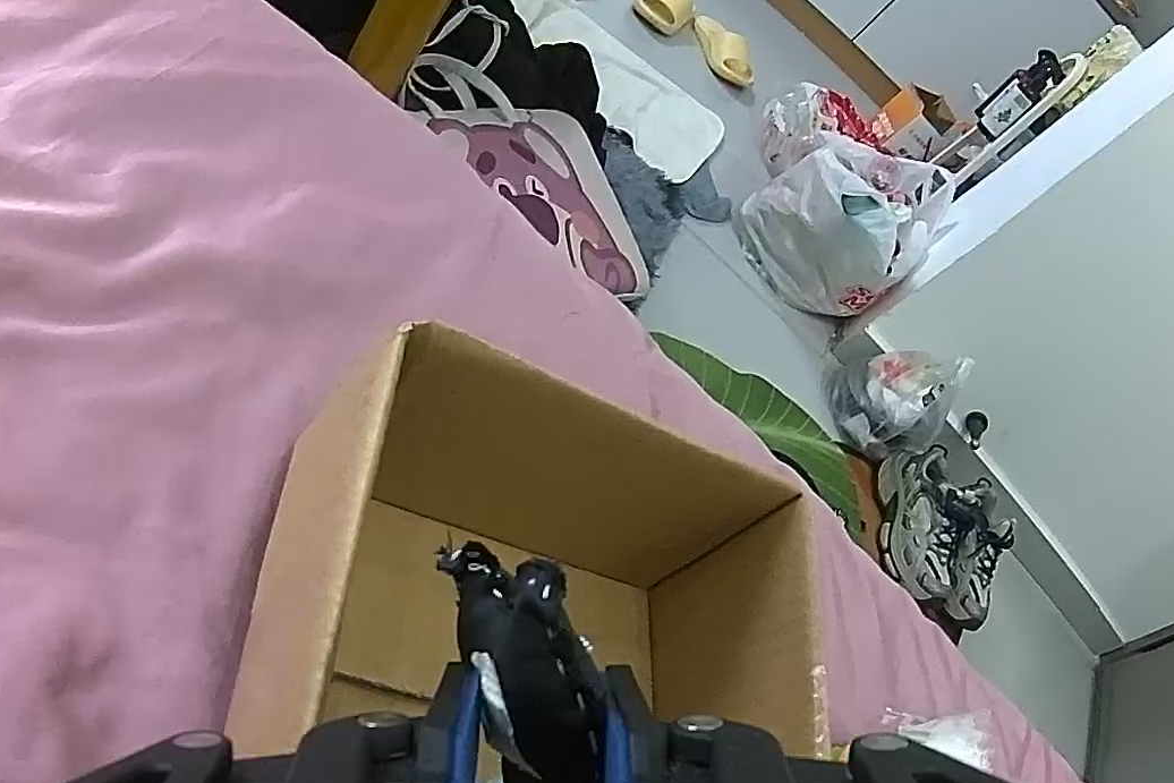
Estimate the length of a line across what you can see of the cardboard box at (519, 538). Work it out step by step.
Actual span: about 17.4 cm
Edges: (271, 538), (813, 539)
Span in the image = sqrt((813 - 271)^2 + (539 - 538)^2) = 542 px
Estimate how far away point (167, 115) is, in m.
0.314
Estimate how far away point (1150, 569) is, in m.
1.284
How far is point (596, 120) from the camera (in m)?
1.136
